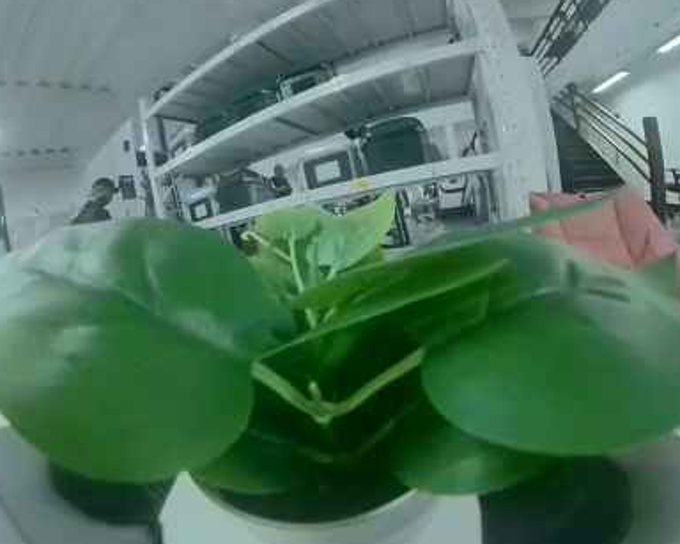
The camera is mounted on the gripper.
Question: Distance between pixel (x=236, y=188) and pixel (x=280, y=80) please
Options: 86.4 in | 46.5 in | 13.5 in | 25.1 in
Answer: 25.1 in

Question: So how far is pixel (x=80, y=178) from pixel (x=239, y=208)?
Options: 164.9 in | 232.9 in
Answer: 164.9 in

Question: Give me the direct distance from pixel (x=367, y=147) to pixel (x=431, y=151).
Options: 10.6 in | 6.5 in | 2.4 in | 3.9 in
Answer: 10.6 in

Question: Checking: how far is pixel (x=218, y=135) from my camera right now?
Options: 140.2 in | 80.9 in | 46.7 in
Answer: 46.7 in

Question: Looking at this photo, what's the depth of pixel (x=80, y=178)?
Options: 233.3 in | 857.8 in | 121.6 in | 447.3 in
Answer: 121.6 in

